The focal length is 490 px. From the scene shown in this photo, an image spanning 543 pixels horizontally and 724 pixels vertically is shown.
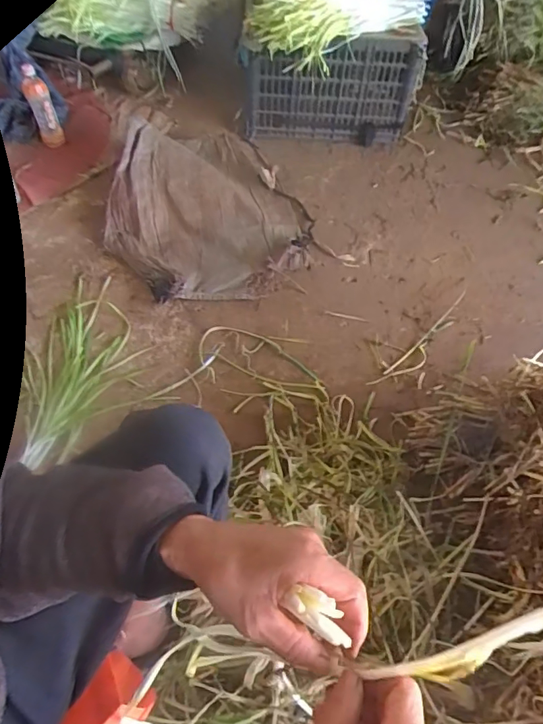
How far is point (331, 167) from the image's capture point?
143.3 cm

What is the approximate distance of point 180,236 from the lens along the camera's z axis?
4.069 ft

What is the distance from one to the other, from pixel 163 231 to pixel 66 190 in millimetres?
347

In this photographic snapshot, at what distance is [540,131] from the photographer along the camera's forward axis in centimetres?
164.6

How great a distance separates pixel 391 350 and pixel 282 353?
0.791 ft

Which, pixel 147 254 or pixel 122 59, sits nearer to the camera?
pixel 147 254

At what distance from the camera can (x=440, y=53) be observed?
1841mm

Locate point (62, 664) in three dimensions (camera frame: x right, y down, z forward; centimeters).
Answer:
(-18.6, 27.0, 43.3)

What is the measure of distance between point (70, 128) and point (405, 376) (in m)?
1.33

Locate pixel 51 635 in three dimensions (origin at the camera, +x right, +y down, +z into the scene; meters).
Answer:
(-0.192, 0.239, 0.425)

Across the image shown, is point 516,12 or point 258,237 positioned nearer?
point 258,237

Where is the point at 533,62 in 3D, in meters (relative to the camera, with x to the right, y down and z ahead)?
(0.952, -1.088, 1.765)

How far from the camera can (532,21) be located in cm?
162.7

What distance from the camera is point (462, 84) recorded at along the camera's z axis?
5.465 feet

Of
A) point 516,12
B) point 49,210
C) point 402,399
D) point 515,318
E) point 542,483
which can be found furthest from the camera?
point 516,12

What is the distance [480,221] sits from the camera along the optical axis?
4.390ft

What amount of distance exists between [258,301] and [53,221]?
0.62 m

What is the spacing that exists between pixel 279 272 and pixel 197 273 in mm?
199

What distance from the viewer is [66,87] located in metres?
1.67

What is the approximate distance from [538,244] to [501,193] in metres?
0.22

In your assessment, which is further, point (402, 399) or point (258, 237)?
point (258, 237)

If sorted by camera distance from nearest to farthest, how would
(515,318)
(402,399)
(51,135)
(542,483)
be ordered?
(542,483), (402,399), (515,318), (51,135)

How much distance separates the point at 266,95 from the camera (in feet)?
4.83
